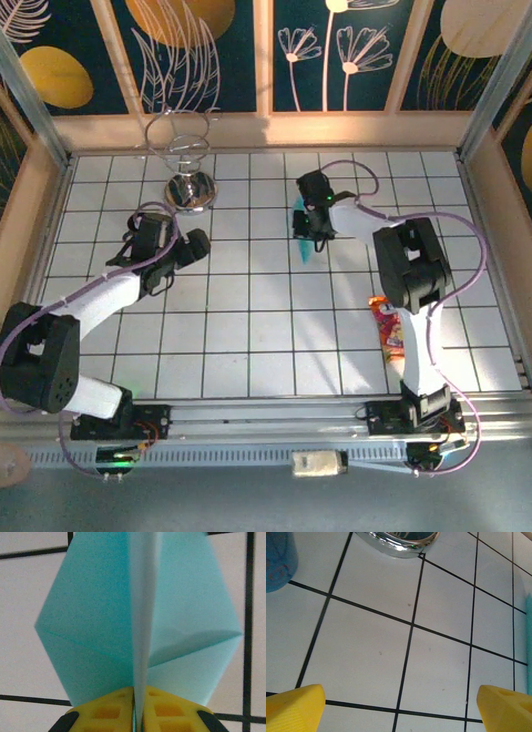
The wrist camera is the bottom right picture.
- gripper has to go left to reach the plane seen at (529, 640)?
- No
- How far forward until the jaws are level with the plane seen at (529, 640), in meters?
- Approx. 0.197m
